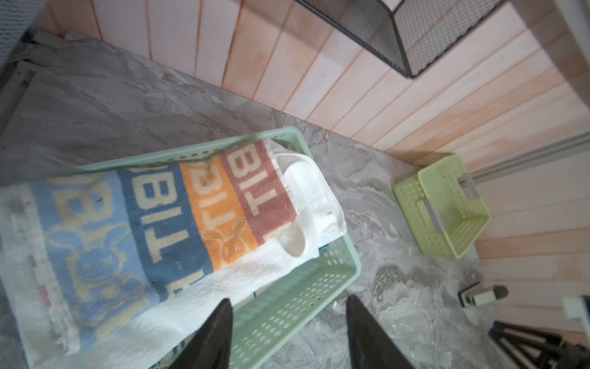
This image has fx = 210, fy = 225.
Q1. Should the TCP slide left or right to align with the folded terry striped towel @ x=178, y=217?
A1. Left

Q2. Measure the sideways offset of the plain white towel @ x=306, y=198 from the jaws. I need it in millimeters.
A2. 31 millimetres right

Q3. what's the forward distance to the folded terry striped towel @ x=178, y=217 from the fingertips along the gripper's axis
I need it in millimeters.
A3. 146 millimetres

Q4. What's the forward offset of the plain white towel @ x=306, y=198 from the fingertips along the tool axis? I need it in millimeters.
A4. 216 millimetres

